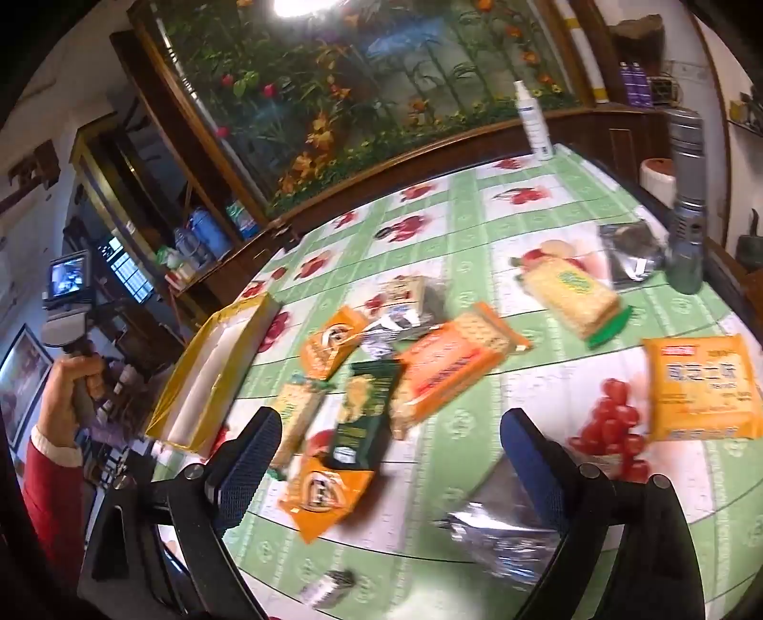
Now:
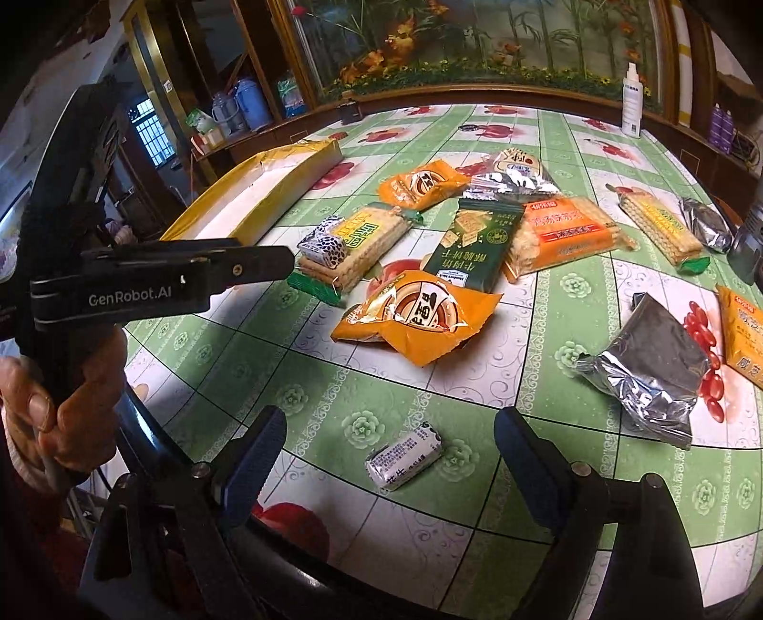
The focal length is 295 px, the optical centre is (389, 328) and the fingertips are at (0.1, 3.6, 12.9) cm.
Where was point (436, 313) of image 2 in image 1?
[329, 493]
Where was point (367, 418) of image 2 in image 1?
[308, 563]
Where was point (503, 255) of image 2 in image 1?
[384, 422]
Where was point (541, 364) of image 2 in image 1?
[421, 514]
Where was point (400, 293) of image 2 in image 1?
[305, 480]
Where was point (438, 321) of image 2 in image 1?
[332, 498]
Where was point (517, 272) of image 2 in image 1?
[399, 432]
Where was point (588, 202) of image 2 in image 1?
[475, 312]
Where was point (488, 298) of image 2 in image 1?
[363, 474]
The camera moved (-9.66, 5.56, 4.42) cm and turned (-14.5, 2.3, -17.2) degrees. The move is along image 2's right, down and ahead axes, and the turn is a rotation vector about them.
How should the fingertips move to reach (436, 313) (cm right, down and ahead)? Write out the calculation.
Match in image 1: (329, 493)
Lens distortion: too large to triangulate
Estimated depth ≈ 14.7 cm
Right of the camera = (x - centre x) × depth / focal length = (436 - 389) × 14.7 / 295 = 2.3 cm
Down from the camera = (y - centre y) × depth / focal length = (313 - 328) × 14.7 / 295 = -0.7 cm
From the fingertips = (right, down, depth) - fingertips = (2.3, -0.7, 14.7) - (0.1, 3.6, 12.9) = (2.2, -4.3, 1.8) cm
Between the fingers? no
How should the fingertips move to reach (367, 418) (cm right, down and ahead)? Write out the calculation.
Match in image 1: (308, 563)
Lens distortion: too large to triangulate
Estimated depth ≈ 14.5 cm
Right of the camera ≈ -1.1 cm
Down from the camera ≈ 4.6 cm
From the fingertips = (right, down, depth) - fingertips = (-1.1, 4.6, 14.5) - (0.1, 3.6, 12.9) = (-1.2, 1.0, 1.6) cm
Between the fingers? maybe
